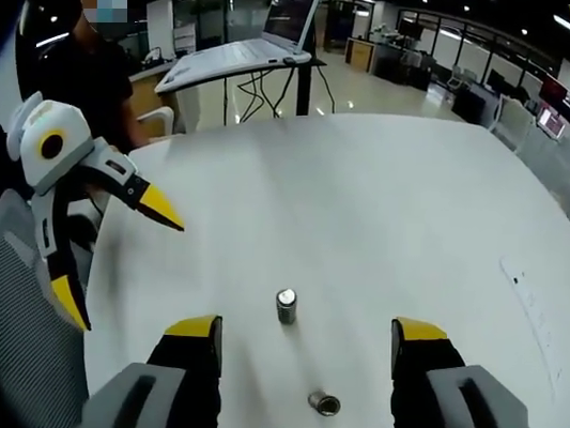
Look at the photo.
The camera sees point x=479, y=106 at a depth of 2573 millimeters.
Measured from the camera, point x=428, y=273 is 221 millimeters away.
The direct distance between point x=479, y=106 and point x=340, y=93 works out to 2669 millimeters.
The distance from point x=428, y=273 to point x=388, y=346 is 103 millimeters.
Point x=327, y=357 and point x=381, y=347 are 53 millimeters apart.
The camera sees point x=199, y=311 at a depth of 198 millimeters.
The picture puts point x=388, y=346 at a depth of 171 millimeters.
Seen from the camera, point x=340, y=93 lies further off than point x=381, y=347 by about 2749 millimeters.
